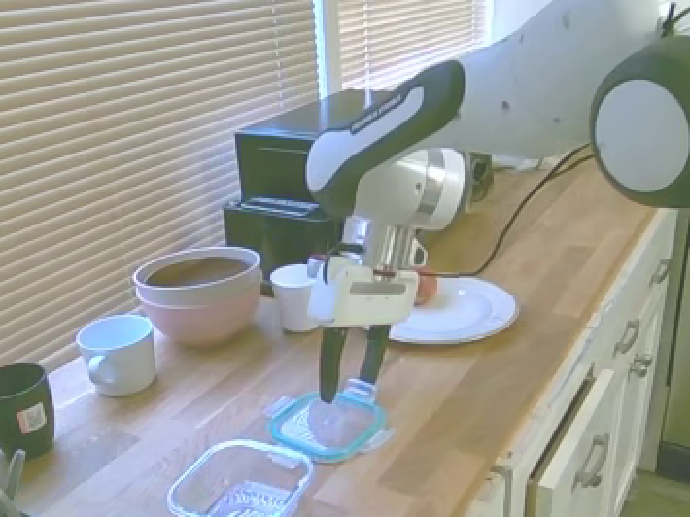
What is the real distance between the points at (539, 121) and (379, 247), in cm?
32.3
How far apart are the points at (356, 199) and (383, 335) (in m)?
0.255
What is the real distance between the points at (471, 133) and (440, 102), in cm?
3.7
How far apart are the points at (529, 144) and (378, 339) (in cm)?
41.0
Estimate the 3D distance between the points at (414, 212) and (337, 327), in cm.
17.0
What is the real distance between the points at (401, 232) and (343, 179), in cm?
16.2
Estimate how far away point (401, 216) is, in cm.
82.1
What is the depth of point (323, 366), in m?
0.930
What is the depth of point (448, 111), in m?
0.641
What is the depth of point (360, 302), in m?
0.915
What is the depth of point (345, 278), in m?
0.874
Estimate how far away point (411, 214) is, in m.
0.819
